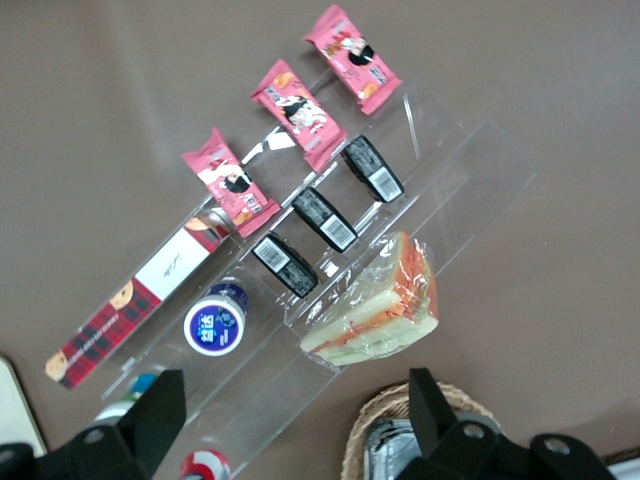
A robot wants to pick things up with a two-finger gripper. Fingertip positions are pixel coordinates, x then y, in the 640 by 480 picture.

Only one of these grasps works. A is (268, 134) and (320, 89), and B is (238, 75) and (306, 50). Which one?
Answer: A

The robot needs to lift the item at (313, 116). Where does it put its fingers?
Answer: [[279, 137], [321, 99]]

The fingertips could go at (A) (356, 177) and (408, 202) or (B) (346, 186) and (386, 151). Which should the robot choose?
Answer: B

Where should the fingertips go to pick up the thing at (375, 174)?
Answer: [[351, 187], [387, 158]]

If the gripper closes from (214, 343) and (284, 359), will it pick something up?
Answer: No

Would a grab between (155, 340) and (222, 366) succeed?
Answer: No

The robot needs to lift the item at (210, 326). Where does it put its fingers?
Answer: [[187, 298], [251, 339]]

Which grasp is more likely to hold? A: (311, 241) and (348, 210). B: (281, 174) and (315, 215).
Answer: A

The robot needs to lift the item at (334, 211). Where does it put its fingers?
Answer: [[306, 236], [340, 201]]

